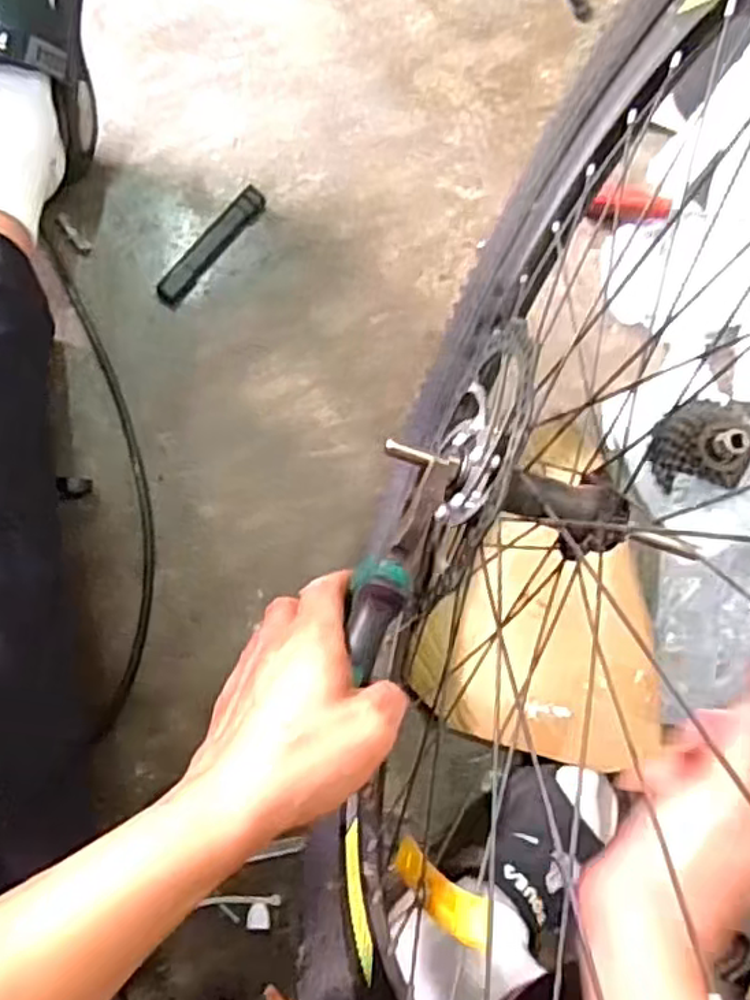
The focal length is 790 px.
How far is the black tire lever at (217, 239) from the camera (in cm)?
76.2
